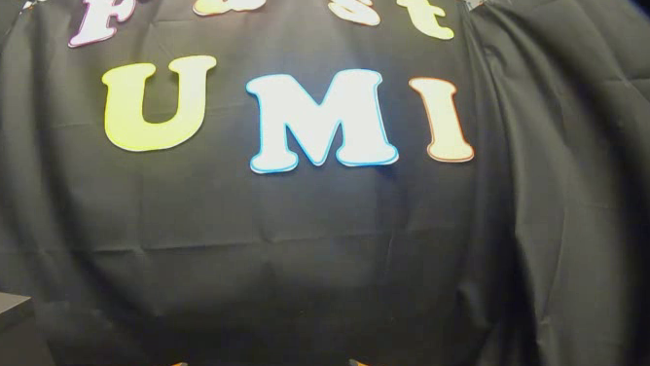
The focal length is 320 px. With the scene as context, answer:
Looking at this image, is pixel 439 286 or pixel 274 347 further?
pixel 439 286

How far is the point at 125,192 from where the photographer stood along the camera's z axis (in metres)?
0.687

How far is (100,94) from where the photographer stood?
2.339 feet

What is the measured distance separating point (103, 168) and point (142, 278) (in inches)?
13.68

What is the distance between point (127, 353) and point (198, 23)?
1128mm

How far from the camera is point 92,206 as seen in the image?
0.656m

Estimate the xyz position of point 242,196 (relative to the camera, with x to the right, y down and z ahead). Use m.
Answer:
(-0.192, 0.032, 0.731)

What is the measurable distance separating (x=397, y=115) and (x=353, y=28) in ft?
1.174

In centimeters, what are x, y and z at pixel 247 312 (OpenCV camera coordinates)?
(-17.8, 34.6, 67.1)

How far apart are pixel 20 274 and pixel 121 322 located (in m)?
0.354

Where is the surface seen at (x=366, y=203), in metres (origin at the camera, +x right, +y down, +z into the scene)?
(0.099, 0.054, 0.754)

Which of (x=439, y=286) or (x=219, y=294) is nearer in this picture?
(x=219, y=294)

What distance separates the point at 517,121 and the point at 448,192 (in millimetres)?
356

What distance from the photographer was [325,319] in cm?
69.7

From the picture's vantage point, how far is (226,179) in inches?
29.00

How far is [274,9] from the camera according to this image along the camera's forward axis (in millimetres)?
860

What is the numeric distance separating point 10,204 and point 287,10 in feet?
3.427

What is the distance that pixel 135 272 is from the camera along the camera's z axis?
0.649 metres

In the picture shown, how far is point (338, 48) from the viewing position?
0.845 m

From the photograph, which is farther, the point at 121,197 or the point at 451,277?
the point at 451,277

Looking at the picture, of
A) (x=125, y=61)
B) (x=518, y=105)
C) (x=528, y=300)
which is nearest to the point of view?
(x=528, y=300)

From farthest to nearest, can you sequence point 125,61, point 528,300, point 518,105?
point 518,105 > point 125,61 > point 528,300

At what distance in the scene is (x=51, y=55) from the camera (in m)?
0.661
